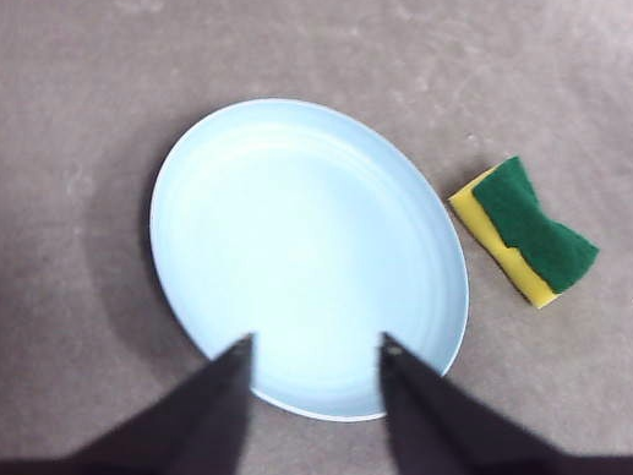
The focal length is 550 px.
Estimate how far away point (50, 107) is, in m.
0.31
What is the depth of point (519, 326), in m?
0.40
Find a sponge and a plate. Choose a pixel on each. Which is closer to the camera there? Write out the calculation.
Sponge: at (543, 256), depth ≈ 40.1 cm
Plate: at (300, 235), depth ≈ 34.1 cm
Depths: 34.1 < 40.1
Closer: plate
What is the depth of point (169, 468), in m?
0.08
